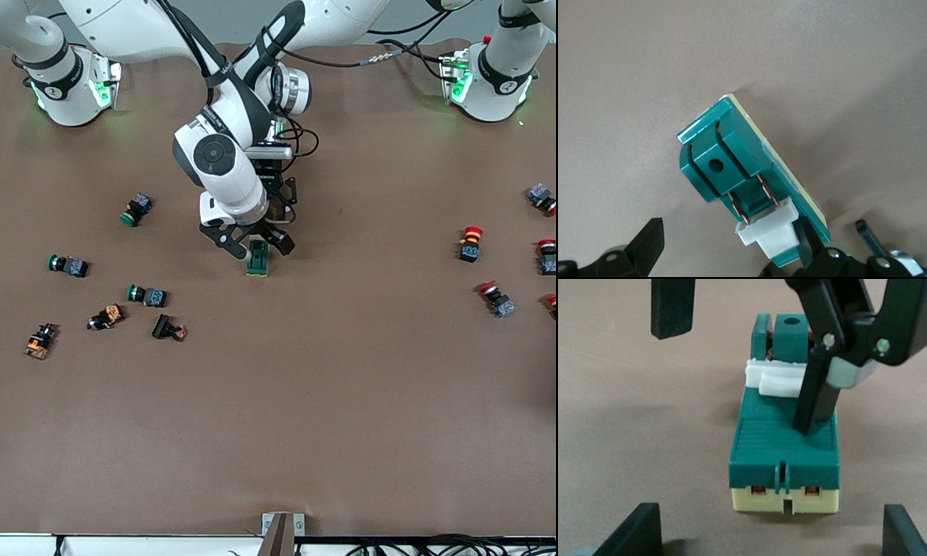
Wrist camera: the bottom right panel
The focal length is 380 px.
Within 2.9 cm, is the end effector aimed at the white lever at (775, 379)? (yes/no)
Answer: no
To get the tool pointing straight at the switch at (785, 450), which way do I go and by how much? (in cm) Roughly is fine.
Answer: right by 1 cm and up by 4 cm
